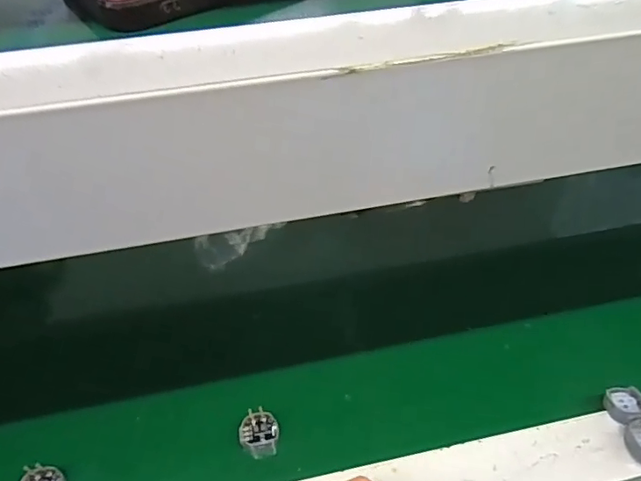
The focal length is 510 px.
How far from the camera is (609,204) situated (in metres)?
0.982

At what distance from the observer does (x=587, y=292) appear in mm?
909

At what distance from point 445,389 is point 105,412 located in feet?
0.909

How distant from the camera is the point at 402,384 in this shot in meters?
0.420

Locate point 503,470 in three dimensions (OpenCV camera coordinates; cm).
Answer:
(13.0, 16.2, 36.1)

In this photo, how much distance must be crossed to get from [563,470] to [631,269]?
2.251ft

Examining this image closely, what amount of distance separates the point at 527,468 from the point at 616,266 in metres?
0.677

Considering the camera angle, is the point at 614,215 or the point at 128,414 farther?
the point at 614,215

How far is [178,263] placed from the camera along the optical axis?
2.441 ft

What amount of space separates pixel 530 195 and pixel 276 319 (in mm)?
619

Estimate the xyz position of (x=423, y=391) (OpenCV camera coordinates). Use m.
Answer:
(0.085, 0.125, 0.421)

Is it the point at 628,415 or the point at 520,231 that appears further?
the point at 520,231

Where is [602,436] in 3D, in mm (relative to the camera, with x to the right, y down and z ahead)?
(209, 145, 375)

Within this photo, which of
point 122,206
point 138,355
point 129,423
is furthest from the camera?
point 138,355

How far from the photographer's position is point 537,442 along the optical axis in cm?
37.4

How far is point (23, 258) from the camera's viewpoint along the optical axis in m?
0.182

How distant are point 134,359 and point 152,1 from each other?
0.498 metres

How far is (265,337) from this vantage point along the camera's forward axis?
0.673 metres

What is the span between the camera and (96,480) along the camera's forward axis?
15.81 inches

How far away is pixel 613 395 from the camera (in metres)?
0.392

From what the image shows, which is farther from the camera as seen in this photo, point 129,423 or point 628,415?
point 129,423

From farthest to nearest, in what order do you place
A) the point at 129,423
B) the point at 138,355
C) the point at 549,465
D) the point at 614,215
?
the point at 614,215, the point at 138,355, the point at 129,423, the point at 549,465
